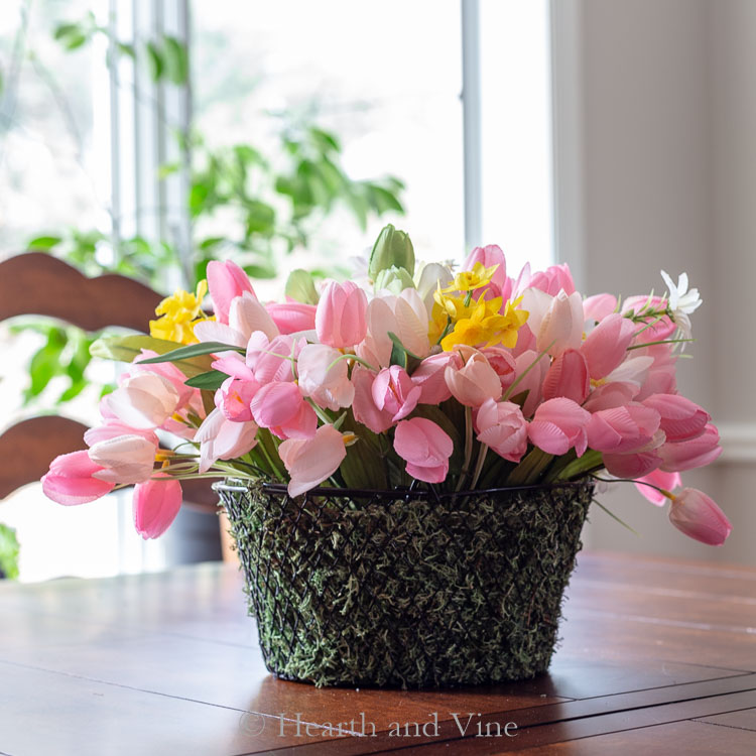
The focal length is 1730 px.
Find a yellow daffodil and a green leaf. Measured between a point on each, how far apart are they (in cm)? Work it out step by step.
Yellow daffodil: at (487, 325), depth ≈ 129.5 cm
Green leaf: at (149, 343), depth ≈ 142.3 cm
Offset in the image plane ≈ 27.1 cm
Depth offset = 142.3 - 129.5 = 12.8 cm
Distance = √(offset in the image plane² + depth offset²) = √(27.1² + 12.8²) = 30.0 cm
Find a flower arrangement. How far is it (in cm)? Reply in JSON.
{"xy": [400, 387], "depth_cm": 127.9}
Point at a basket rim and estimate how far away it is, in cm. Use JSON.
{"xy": [399, 491], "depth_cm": 133.8}
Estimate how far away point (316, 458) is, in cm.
128.6
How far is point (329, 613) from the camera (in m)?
1.376
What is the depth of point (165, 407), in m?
1.376
